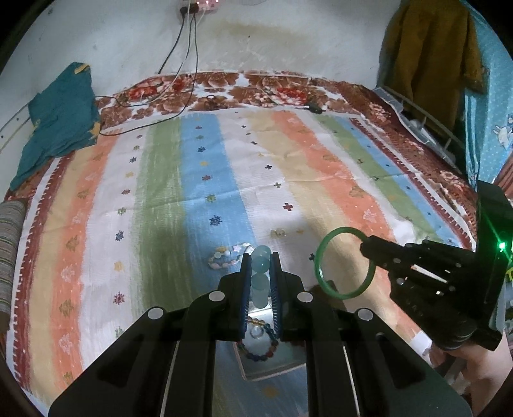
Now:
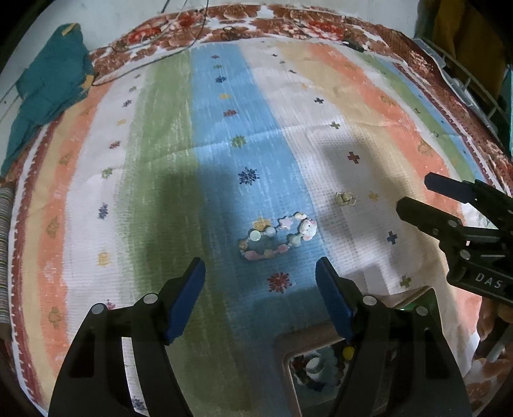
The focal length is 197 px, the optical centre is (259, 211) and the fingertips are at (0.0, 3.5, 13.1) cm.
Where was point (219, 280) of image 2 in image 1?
[195, 280]
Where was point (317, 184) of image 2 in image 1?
[259, 226]
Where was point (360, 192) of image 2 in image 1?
[290, 229]
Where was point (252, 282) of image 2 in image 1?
[215, 282]
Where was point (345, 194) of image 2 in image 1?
[278, 230]
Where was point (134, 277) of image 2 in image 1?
[141, 279]
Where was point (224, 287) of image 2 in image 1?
[198, 285]
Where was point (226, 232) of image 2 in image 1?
[200, 253]
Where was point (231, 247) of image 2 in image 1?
[203, 262]
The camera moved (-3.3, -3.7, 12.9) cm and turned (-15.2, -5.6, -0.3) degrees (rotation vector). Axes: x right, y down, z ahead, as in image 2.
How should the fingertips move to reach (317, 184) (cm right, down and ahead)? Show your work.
Same point in image 1: (259, 226)
Lens distortion: too large to triangulate
Depth by eye ≈ 21.7 cm
Right of the camera ≈ 6.6 cm
Down from the camera ≈ -3.1 cm
Offset = (right, down, depth) − fingertips = (6.6, -3.1, 21.7) − (0.0, 3.5, 13.1) = (6.6, -6.6, 8.6) cm
Is that point where the fingertips would close? no
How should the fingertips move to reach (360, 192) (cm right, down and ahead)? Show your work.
Same point in image 1: (290, 229)
Lens distortion: too large to triangulate
Depth by eye ≈ 21.6 cm
Right of the camera ≈ 12.2 cm
Down from the camera ≈ -2.3 cm
Offset = (right, down, depth) − fingertips = (12.2, -2.3, 21.6) − (0.0, 3.5, 13.1) = (12.2, -5.8, 8.5) cm
Is that point where the fingertips would close? no
